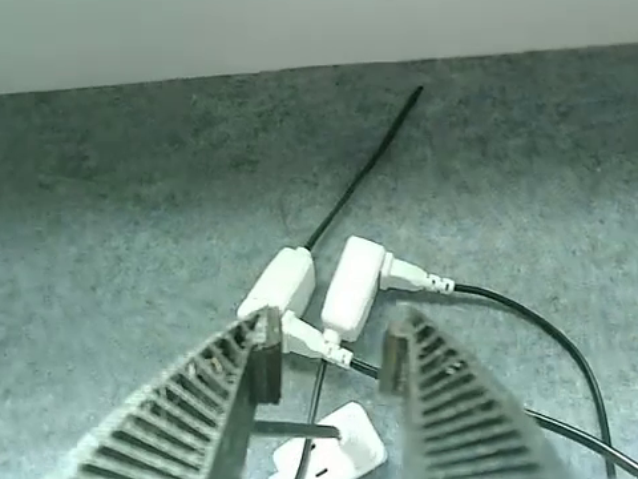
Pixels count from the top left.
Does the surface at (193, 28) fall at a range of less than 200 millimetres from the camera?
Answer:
no
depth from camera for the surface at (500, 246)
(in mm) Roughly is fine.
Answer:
332
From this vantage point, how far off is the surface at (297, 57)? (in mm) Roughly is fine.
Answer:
383
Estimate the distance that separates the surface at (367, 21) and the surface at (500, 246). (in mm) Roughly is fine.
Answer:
154
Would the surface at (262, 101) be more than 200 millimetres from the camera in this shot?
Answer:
yes
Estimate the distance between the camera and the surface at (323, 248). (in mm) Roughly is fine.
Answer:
346
